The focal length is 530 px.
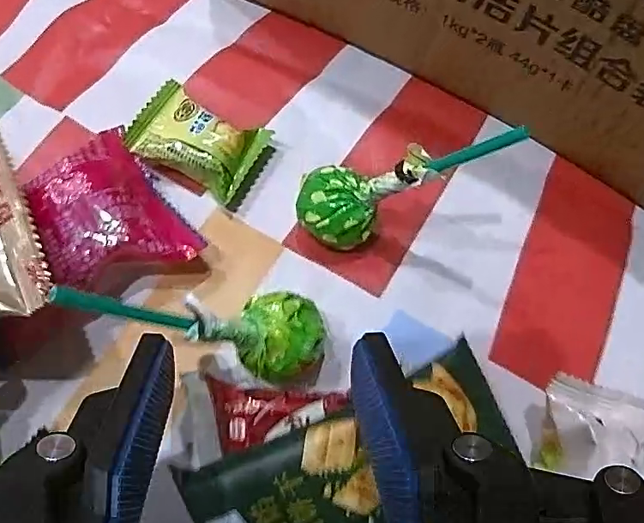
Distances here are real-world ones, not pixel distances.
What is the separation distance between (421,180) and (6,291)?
11.1 cm

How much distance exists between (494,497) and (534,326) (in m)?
0.107

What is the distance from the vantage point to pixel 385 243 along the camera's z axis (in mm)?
174

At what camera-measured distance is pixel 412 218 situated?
178 mm

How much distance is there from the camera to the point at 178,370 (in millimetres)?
153

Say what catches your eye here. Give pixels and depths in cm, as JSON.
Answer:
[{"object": "magenta packet", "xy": [101, 214], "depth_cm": 14.2}, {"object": "dark green cracker pack", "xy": [307, 515], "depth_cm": 12.0}, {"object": "small red packet", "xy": [255, 412], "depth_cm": 13.4}, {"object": "lime-green wrapped candy", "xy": [200, 141], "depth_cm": 16.5}]

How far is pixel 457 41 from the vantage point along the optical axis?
0.560ft

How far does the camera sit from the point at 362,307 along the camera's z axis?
0.165 m

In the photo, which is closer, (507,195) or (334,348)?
(334,348)

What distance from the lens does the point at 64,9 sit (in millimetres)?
202

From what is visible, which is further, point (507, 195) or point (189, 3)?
point (189, 3)

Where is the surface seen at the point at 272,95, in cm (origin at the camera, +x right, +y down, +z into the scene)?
(-1.8, -6.2, 19.1)

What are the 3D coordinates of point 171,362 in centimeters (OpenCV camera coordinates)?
(-3.4, 2.4, 11.7)

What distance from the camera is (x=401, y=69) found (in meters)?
0.201

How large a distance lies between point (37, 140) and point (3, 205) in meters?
0.072

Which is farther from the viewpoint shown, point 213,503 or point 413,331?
point 413,331

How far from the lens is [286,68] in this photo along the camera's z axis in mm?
196

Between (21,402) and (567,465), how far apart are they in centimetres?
16.3
